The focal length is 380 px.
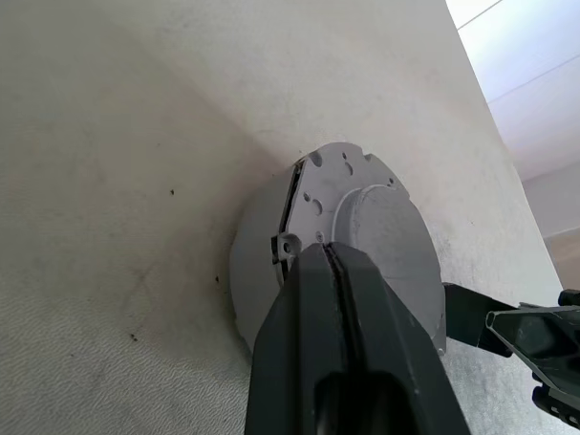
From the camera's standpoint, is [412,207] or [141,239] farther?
[412,207]

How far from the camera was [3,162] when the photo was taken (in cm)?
9.3

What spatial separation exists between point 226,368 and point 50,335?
5.1 centimetres

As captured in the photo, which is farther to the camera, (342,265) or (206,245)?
(206,245)

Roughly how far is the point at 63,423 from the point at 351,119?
0.21m

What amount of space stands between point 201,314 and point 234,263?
0.02m

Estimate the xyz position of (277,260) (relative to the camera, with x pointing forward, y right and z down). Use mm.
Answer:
(105, -4, 12)

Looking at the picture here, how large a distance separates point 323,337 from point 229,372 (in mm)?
66

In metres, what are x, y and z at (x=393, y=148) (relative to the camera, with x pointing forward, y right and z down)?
(0.265, 0.072, -0.049)

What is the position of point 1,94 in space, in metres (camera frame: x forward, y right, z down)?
(0.097, -0.077, -0.033)

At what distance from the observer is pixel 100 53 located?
0.12 meters

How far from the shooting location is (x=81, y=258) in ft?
0.32

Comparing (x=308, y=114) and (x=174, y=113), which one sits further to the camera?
(x=308, y=114)

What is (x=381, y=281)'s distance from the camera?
2.88 inches

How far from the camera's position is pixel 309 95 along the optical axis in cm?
21.0

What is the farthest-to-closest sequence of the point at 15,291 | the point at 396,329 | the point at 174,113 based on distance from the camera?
the point at 174,113 → the point at 15,291 → the point at 396,329

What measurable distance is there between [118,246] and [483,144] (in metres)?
0.48

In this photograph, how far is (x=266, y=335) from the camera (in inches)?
2.57

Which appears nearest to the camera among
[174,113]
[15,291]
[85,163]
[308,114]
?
[15,291]

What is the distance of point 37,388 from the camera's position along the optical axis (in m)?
0.08

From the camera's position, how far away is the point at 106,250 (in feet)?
0.34

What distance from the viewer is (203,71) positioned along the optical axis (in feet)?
0.51
